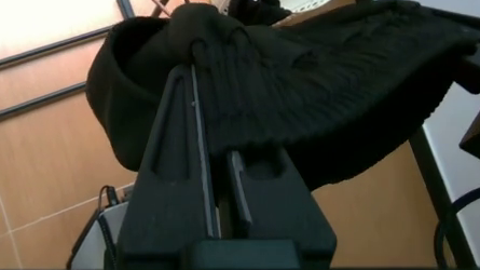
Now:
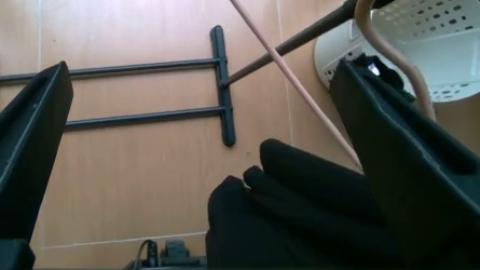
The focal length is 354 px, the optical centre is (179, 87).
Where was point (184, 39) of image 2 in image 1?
[95, 10]
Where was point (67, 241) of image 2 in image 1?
[33, 218]
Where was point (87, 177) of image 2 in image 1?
[37, 156]
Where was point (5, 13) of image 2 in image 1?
out of view
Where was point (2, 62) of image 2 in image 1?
out of view
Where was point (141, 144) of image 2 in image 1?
[79, 113]
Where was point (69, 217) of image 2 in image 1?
[29, 196]
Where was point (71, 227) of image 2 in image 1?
[34, 204]
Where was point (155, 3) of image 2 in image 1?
out of view
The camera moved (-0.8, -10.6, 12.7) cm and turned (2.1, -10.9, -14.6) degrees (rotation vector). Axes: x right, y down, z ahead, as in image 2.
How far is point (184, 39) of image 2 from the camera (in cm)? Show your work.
In image 1: (95, 10)
Lens distortion: small
Corrected for the turn = (95, 10) rotated by (-2.1, 10.9, 14.6) degrees = (183, 15)
Shift in y = 15 - 39 = -24 px
Pixels from centre = 15 - 87 = -72 px
Depth = (focal length × move down - pixels from centre × move ahead) / shift = (354 × (-10.6) - (-72) × 12.7) / (-24) = (-3752.4 - (-914.4)) / (-24) = -2838 / (-24) = 118.2 cm
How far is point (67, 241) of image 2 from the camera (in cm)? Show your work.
In image 1: (33, 218)
Lens distortion: small
Corrected for the turn = (33, 218) rotated by (-2.1, 10.9, 14.6) degrees = (77, 193)
Shift in y = 193 - 241 = -48 px
Pixels from centre = 193 - 87 = 106 px
Depth = (focal length × move down - pixels from centre × move ahead) / shift = (354 × (-10.6) - 106 × 12.7) / (-48) = (-3752.4 - 1346.2) / (-48) = -5098.6 / (-48) = 106.2 cm
